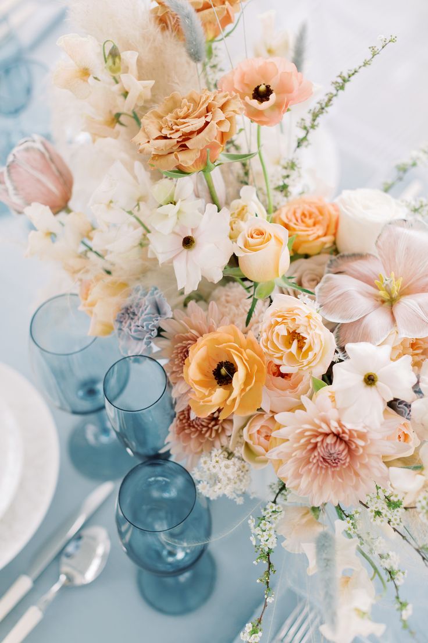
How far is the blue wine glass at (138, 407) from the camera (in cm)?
57.7
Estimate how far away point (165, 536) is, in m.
0.607
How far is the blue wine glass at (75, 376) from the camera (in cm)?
67.8
